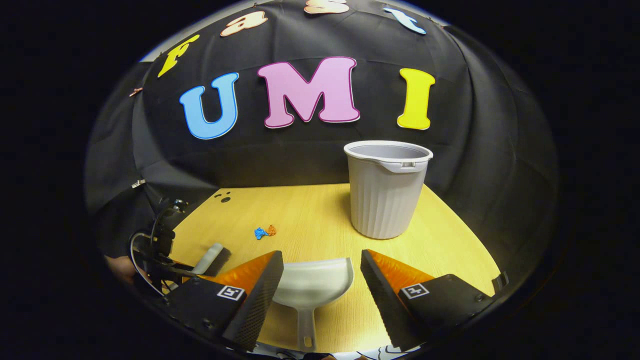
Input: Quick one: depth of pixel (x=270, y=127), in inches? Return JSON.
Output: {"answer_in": 22.0}
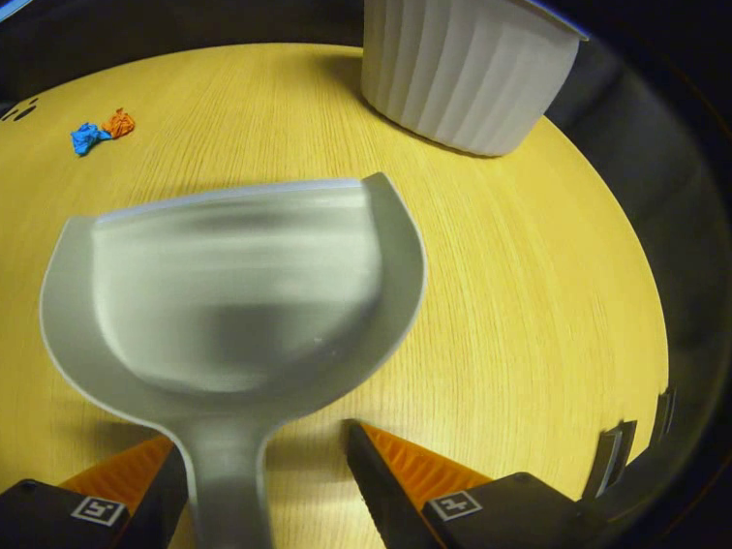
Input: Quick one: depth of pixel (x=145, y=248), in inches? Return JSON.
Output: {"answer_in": 5.7}
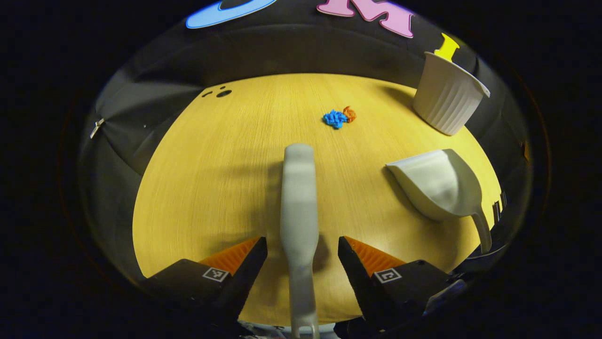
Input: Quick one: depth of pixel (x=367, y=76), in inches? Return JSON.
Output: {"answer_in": 17.5}
